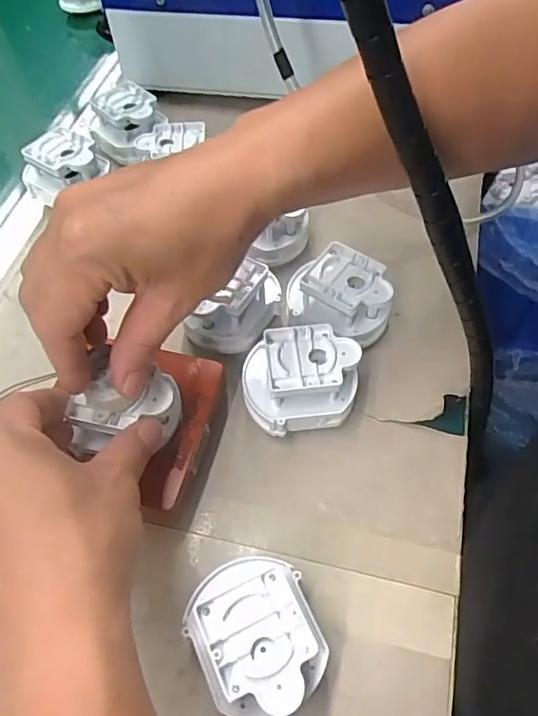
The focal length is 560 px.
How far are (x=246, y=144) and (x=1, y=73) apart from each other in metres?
1.02

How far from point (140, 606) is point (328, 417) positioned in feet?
0.49

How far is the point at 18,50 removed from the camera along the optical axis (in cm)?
98.0

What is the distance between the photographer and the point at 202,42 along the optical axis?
48.4 cm

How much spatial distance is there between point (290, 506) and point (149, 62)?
413mm

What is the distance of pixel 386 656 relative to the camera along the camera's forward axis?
28.5 centimetres

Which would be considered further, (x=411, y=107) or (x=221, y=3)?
(x=221, y=3)

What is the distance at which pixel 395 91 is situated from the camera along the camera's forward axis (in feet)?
0.70

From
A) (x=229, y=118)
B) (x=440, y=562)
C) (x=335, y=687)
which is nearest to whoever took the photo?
(x=335, y=687)

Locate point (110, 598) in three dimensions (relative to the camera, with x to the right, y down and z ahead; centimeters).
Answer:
(-5.7, 8.6, 19.9)

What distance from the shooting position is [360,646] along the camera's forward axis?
0.944 feet

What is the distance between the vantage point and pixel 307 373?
1.067 feet

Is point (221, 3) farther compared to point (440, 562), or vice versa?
point (221, 3)

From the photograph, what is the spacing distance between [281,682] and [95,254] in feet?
0.65

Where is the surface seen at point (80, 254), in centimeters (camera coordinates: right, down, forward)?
(-7.7, -4.2, 22.7)

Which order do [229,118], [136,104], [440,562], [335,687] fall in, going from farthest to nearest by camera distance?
[229,118] → [136,104] → [440,562] → [335,687]

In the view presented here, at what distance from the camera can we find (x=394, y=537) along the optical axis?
31.9 cm

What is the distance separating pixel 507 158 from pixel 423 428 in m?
0.17

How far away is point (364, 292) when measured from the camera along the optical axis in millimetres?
355

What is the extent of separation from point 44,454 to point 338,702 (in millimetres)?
187

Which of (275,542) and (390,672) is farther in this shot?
(275,542)

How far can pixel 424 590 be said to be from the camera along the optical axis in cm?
30.2

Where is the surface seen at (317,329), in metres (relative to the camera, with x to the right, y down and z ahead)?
(0.030, -0.018, 0.343)
